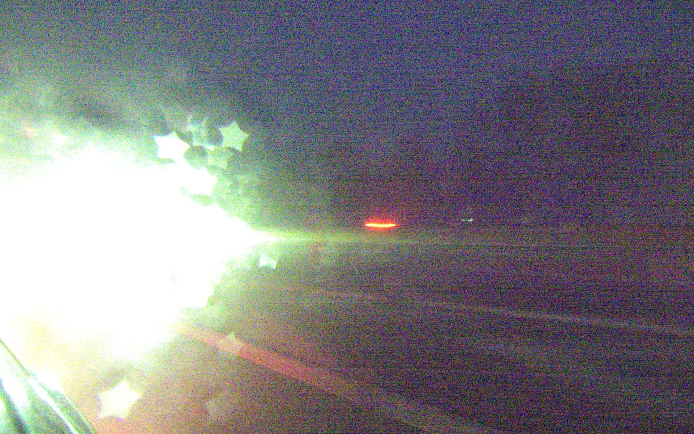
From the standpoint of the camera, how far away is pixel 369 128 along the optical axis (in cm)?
178

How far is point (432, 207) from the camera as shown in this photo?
50794 millimetres

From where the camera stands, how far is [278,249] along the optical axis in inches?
667

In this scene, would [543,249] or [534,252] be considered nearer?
[534,252]

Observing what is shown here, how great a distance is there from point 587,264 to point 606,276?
1.93m

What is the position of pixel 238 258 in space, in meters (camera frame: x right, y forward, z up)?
(-3.78, 13.25, -1.52)

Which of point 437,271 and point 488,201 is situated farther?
point 488,201

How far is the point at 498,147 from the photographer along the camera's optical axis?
163ft

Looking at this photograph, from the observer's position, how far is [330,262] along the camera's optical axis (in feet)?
37.9

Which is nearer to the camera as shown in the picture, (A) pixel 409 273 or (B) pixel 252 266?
(A) pixel 409 273

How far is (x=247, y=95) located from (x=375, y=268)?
29.5 ft

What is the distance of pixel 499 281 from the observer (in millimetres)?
7652

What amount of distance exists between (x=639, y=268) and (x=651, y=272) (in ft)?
2.76

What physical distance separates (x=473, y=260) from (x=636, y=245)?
8258mm

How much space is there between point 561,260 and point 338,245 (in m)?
9.86

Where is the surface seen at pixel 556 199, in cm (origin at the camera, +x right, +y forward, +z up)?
(2885, 4853, 208)

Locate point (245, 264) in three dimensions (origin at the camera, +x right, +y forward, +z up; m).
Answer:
(-3.10, 11.67, -1.52)

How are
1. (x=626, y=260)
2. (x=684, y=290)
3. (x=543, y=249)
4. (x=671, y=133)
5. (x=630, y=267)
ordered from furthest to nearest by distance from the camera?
1. (x=671, y=133)
2. (x=543, y=249)
3. (x=626, y=260)
4. (x=630, y=267)
5. (x=684, y=290)

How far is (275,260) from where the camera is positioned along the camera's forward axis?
12.4 metres

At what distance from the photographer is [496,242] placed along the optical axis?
16.5 m

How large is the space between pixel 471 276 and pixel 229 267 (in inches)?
279

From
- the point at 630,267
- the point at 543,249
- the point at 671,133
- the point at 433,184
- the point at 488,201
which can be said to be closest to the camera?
the point at 630,267

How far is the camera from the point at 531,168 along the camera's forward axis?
140 feet
